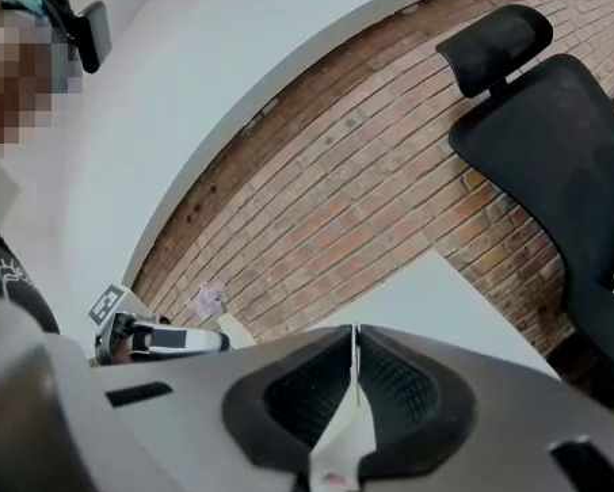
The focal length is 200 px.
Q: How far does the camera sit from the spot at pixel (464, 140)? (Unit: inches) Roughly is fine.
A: 14
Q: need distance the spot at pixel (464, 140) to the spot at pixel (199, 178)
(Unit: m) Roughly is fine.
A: 0.95
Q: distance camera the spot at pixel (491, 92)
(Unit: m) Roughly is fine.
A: 0.32
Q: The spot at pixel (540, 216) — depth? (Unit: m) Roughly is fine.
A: 0.27
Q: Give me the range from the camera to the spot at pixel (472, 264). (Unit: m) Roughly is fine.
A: 0.50
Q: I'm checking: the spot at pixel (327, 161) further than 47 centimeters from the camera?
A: Yep.
